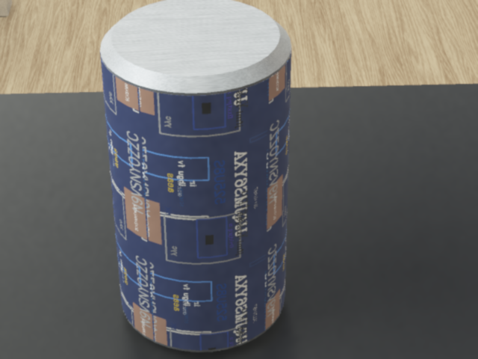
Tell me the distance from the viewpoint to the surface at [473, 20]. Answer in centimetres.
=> 201.4 centimetres
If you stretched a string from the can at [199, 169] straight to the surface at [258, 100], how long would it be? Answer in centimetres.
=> 3.1 centimetres
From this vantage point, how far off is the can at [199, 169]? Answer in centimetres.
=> 37.2 centimetres
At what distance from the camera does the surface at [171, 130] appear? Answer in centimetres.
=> 36.4 centimetres
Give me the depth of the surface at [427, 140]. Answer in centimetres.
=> 54.7 centimetres
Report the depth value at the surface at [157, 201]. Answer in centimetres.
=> 38.3 centimetres
